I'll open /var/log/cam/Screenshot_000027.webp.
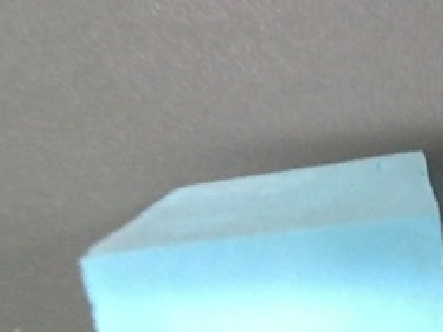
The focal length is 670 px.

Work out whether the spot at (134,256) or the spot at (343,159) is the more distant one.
The spot at (343,159)
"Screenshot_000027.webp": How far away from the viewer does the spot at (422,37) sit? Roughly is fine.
154mm
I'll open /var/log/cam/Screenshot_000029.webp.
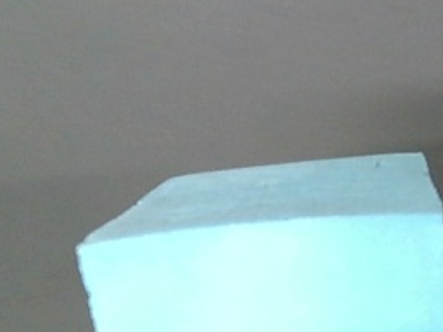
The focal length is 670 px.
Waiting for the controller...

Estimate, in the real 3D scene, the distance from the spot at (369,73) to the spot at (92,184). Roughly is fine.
160mm
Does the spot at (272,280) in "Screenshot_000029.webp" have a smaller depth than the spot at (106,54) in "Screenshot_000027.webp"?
Yes
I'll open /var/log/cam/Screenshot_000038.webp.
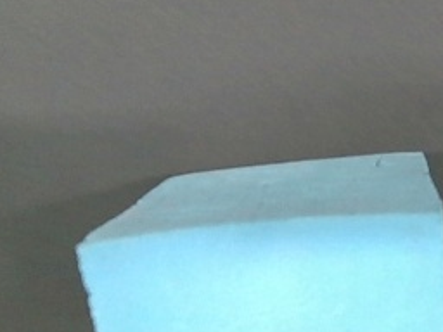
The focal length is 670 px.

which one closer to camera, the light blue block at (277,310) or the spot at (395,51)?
The light blue block at (277,310)
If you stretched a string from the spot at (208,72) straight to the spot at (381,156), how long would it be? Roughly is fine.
49mm
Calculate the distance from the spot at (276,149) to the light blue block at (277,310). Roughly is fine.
68mm
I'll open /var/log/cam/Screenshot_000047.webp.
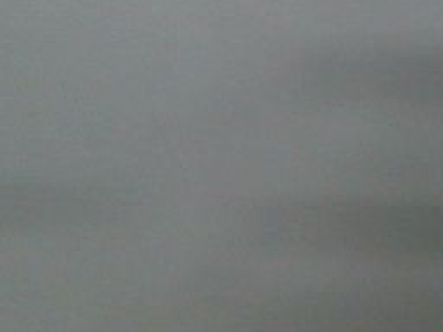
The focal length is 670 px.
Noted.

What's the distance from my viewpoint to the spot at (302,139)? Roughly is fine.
389mm
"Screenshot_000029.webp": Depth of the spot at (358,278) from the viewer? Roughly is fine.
114mm
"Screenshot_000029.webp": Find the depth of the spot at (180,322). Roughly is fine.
120mm
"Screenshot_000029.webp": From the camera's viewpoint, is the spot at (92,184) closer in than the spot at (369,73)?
No
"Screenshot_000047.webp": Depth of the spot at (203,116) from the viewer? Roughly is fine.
394mm
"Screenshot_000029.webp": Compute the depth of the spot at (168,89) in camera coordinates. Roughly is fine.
356mm
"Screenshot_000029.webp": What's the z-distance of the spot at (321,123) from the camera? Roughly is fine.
342mm
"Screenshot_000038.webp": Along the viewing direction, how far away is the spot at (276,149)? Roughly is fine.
178mm
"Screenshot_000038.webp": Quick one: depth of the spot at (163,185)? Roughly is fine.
171mm
